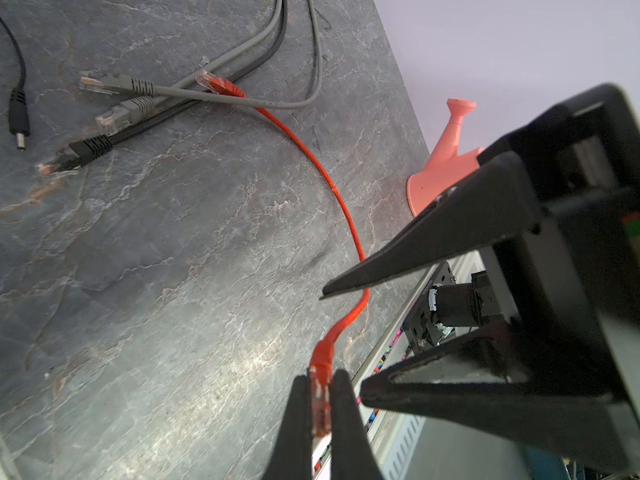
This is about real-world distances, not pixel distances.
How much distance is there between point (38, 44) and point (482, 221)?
0.270 metres

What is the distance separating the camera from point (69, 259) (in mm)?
160

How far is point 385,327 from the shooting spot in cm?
36.0

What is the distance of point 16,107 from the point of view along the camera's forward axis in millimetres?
152

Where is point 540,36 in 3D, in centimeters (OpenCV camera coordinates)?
(39.9, -34.5, 49.3)

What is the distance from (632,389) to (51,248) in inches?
10.05

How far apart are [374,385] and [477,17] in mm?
686

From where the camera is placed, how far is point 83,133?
0.576 feet

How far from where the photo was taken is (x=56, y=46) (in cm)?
17.4

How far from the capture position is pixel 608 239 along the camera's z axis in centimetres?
7.3

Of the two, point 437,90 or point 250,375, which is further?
point 437,90

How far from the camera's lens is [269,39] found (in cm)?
31.5

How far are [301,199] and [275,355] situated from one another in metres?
0.151

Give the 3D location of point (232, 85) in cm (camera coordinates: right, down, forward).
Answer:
(-8.4, -13.8, 25.4)

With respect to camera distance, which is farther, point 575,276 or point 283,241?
point 283,241

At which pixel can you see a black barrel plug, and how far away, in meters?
(18, 129), 0.150 meters

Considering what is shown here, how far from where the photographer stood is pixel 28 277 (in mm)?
147

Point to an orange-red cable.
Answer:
(341, 199)

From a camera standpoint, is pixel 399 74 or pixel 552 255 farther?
pixel 399 74
